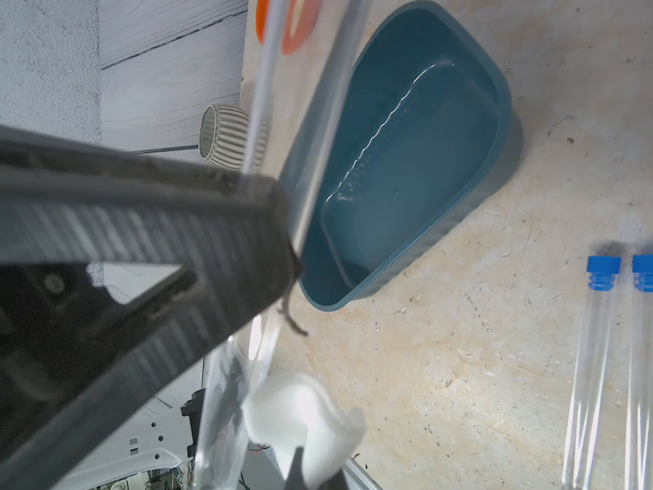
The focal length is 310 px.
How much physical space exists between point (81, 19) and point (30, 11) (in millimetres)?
59

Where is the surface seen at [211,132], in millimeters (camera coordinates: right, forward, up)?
(-196, 540, 174)

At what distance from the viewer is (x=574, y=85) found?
0.744ft

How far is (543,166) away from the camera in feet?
0.777

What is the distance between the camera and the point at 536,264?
23.5 cm

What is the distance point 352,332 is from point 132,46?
55.7 centimetres

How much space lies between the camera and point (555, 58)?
0.237 meters

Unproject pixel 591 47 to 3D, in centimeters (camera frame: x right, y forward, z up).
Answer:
(17.4, 22.2, 12.0)

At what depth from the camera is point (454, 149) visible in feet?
0.933

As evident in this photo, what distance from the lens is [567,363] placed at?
0.216m

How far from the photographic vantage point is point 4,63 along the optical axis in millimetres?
443

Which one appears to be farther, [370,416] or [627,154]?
[370,416]

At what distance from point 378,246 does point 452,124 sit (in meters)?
0.127

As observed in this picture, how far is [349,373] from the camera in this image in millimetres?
370

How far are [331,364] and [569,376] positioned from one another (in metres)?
0.251

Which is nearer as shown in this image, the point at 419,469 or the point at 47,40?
the point at 419,469

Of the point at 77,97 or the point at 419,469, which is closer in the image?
the point at 419,469

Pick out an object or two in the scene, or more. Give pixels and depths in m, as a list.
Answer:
- white arm casing [129, 461]: 0.323 m
